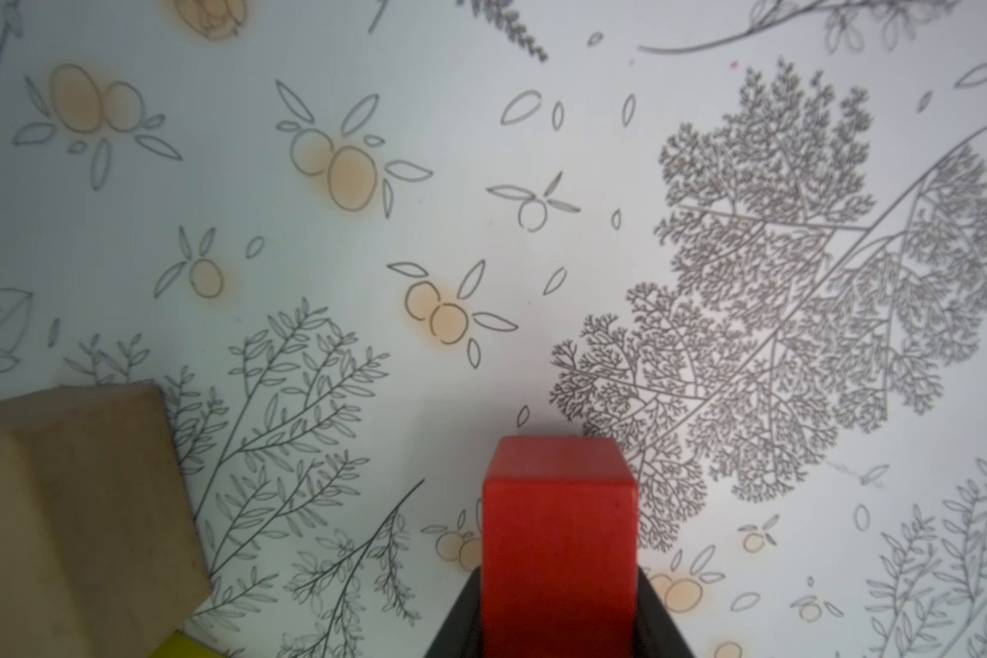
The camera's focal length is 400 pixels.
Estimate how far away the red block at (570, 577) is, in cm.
7.7
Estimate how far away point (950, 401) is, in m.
0.102
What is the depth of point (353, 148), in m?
0.090
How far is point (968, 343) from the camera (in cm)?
9.8
